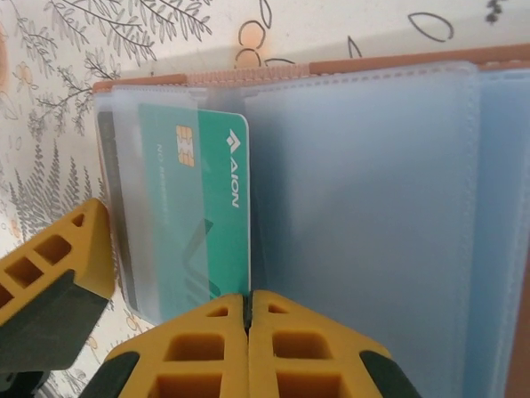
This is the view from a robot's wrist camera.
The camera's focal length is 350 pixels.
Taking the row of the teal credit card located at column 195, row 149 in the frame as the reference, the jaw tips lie below it.
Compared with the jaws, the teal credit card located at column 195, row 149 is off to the left.
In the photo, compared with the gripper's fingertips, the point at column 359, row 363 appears lower.
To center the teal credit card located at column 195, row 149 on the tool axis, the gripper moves 1.5 cm left and 3.6 cm up.
